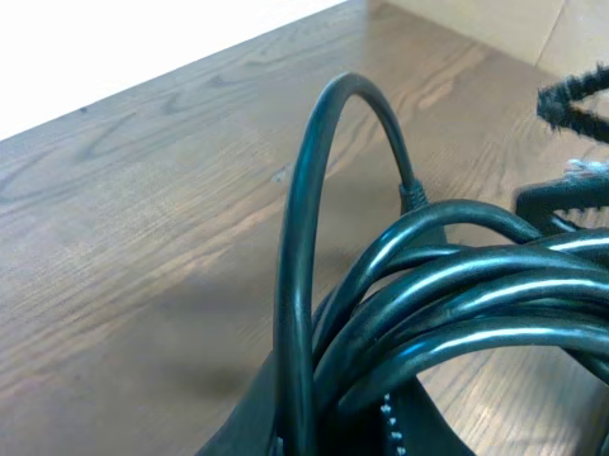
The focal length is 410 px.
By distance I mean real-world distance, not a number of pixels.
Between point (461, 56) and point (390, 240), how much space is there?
2.551 feet

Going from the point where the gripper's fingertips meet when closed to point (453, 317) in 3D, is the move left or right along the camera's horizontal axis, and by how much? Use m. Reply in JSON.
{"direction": "right", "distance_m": 0.019}

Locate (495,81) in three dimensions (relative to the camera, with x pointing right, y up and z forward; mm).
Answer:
(333, 256, 690)

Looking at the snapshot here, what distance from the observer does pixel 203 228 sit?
0.482 metres

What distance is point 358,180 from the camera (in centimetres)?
53.2

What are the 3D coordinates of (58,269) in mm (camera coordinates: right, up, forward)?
(-253, -43, 448)

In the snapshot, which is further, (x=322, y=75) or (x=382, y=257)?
(x=322, y=75)

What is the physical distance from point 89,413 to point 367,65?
633 mm

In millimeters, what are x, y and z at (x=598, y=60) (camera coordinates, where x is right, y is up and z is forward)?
(496, 285, 649)

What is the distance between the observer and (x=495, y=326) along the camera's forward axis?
6.9cm

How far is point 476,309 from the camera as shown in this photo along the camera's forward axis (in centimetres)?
7.1

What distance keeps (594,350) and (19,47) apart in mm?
658

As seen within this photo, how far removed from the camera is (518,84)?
2.252 ft

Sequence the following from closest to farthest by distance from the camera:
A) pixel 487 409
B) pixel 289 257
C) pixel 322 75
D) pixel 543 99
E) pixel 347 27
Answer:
pixel 289 257 → pixel 543 99 → pixel 487 409 → pixel 322 75 → pixel 347 27

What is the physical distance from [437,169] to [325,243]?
20.1cm

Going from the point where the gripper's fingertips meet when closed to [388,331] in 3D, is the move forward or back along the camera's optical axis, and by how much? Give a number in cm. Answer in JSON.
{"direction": "back", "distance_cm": 2.1}

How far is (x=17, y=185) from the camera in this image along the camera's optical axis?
0.522 m

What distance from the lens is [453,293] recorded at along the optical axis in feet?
0.244

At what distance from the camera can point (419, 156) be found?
0.563 metres

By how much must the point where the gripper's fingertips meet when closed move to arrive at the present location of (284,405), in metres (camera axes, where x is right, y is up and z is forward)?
(-0.011, 0.005, -0.029)

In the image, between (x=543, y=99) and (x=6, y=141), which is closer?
(x=543, y=99)

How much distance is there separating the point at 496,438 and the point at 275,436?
0.351m

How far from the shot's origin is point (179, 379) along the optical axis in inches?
14.76

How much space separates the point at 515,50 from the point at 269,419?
0.868 m

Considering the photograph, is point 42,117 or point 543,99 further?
point 42,117

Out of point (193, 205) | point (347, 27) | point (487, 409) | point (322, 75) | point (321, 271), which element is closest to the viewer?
point (487, 409)

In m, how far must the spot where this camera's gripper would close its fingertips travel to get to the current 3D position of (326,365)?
0.023
